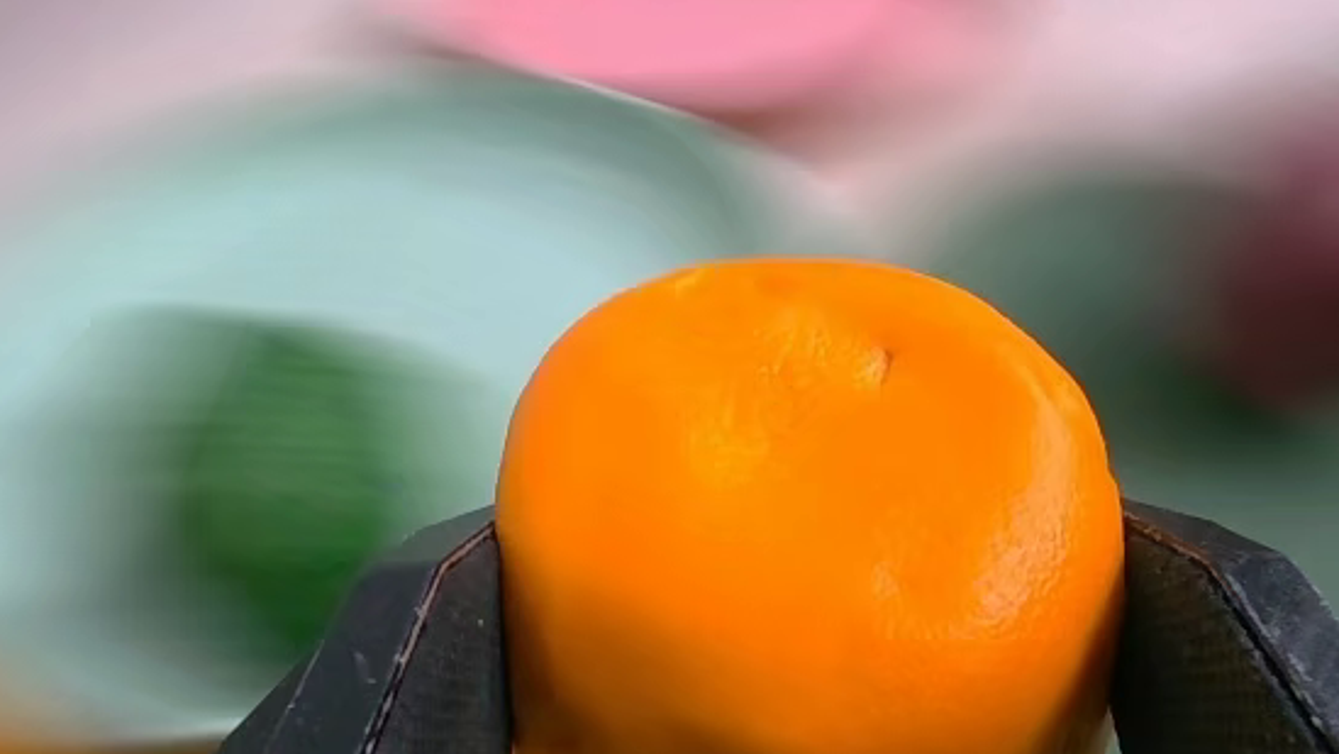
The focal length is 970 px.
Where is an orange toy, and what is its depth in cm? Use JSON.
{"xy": [810, 586], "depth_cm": 7.7}
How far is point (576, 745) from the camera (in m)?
0.086
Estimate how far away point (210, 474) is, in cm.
18.8
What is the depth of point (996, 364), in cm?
9.0
